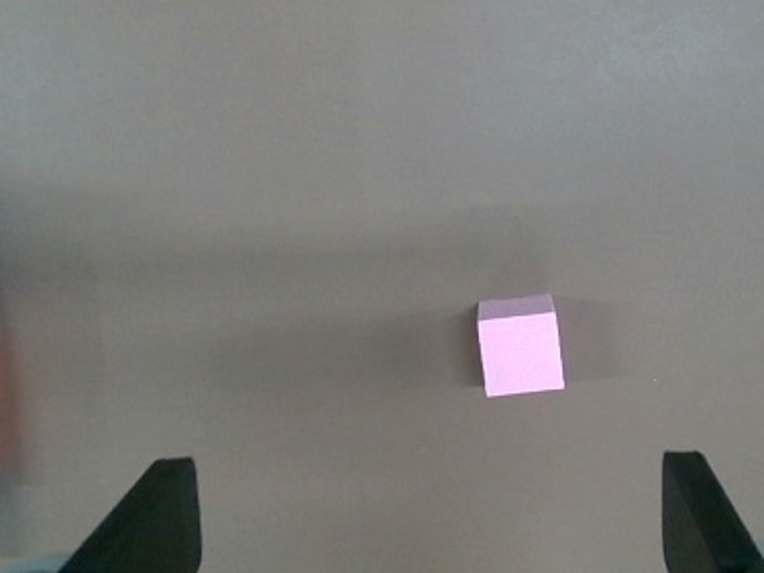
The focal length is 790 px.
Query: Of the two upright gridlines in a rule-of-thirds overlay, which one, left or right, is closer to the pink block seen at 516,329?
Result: right
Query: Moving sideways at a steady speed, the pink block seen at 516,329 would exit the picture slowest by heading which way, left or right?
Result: left
